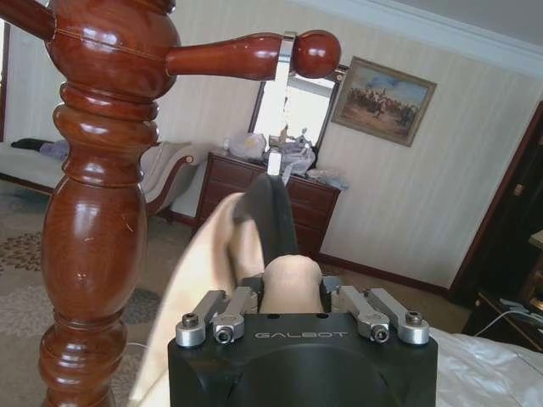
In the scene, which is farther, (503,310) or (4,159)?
(4,159)

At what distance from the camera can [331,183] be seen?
288.8 centimetres

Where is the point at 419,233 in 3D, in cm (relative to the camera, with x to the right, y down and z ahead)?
(152.1, 26.4, 346.2)

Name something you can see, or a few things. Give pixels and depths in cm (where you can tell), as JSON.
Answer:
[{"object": "red-brown coat stand", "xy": [102, 195], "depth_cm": 25.9}, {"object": "clothes hanger", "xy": [271, 215]}]

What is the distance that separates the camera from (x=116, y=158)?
253 millimetres

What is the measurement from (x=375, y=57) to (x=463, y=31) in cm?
78.9

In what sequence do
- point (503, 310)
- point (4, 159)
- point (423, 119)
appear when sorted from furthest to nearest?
point (423, 119), point (4, 159), point (503, 310)

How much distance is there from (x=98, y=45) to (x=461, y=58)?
3.56 metres

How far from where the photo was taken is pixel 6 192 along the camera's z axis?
9.785 ft

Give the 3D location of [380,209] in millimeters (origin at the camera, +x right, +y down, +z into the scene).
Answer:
(1098, 16, 3415)

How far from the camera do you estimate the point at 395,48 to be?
3007 mm

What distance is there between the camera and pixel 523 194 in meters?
3.13

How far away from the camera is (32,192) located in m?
3.15

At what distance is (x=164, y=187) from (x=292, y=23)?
6.101 feet

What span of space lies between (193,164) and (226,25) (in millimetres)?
1391

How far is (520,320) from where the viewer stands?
2.00 metres

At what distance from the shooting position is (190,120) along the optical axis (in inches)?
128.10

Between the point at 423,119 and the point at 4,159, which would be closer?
the point at 4,159
